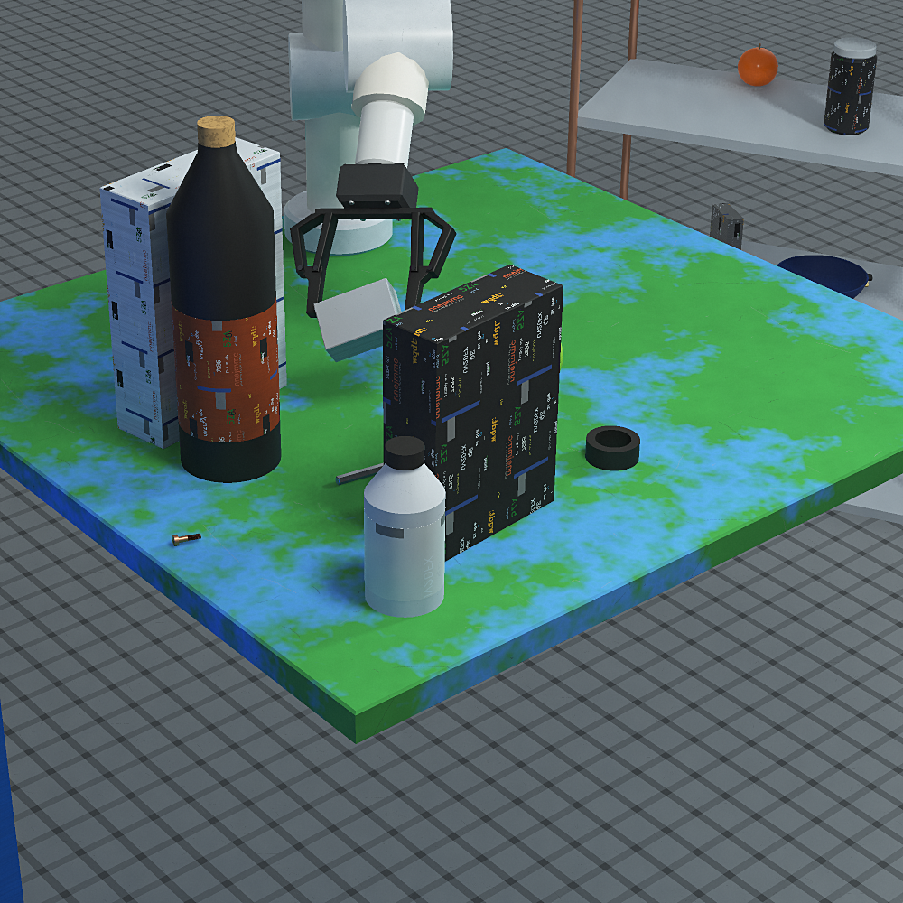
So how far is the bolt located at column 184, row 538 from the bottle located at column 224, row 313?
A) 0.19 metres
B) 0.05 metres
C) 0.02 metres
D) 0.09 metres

A

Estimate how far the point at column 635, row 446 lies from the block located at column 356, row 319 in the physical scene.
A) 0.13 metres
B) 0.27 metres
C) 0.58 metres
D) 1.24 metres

B

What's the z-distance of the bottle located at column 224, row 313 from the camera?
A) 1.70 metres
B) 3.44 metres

A

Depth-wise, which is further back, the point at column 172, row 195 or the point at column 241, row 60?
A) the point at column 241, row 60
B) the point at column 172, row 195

A

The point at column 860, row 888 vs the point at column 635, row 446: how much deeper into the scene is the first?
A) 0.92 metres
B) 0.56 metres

A

